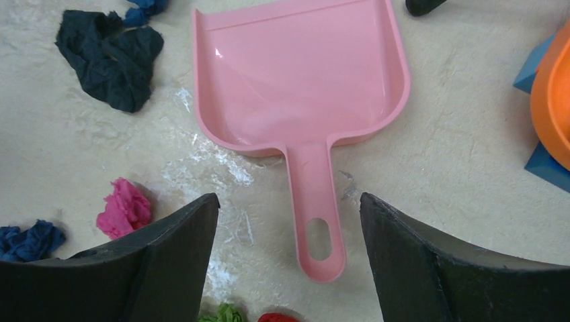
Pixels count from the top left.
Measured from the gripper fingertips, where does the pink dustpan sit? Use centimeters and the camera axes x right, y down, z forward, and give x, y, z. (1.0, -9.3, 6.7)
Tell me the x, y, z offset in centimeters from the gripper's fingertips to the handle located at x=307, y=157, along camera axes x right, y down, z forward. (1.2, -3.1, 2.7)
